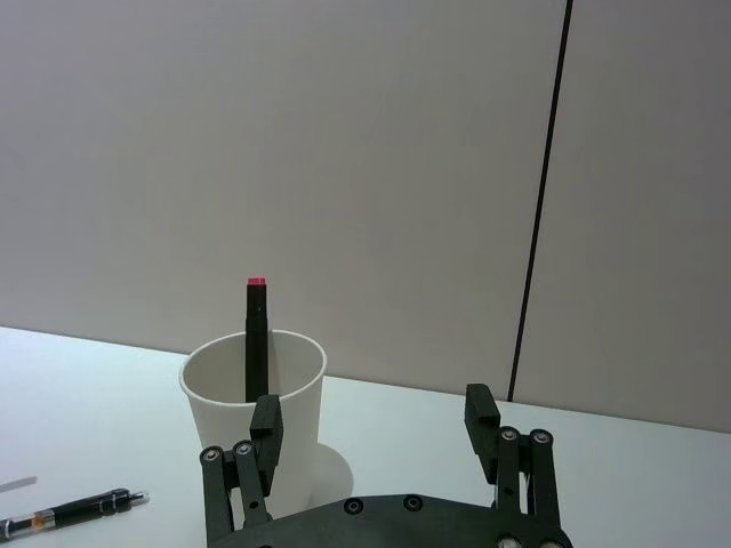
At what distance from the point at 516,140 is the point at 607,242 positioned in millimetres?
110

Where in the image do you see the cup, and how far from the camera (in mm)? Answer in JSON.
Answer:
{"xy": [295, 445], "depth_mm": 268}

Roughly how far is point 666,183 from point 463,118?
161 mm

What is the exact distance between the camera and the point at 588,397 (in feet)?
1.337

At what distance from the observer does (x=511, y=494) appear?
128 mm

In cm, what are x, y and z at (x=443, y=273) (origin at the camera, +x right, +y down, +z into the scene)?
(7.2, -0.1, 40.4)

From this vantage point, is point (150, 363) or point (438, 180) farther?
point (150, 363)

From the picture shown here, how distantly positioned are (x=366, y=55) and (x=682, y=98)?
0.235m

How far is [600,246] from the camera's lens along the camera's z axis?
364 mm

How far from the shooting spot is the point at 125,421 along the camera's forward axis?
39.7cm

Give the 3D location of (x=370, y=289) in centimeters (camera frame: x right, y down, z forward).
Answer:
(0.7, 1.4, 42.7)

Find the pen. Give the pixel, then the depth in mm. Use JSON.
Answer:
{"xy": [75, 512], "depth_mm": 297}

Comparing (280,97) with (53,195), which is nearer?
(280,97)

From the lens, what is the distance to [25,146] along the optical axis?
464 millimetres

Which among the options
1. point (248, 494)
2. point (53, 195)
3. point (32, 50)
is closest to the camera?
point (248, 494)

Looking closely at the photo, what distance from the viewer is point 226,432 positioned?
245 millimetres

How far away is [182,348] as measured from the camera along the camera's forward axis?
1.648ft

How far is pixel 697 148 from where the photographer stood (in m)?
0.326

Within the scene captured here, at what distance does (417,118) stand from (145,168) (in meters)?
0.271
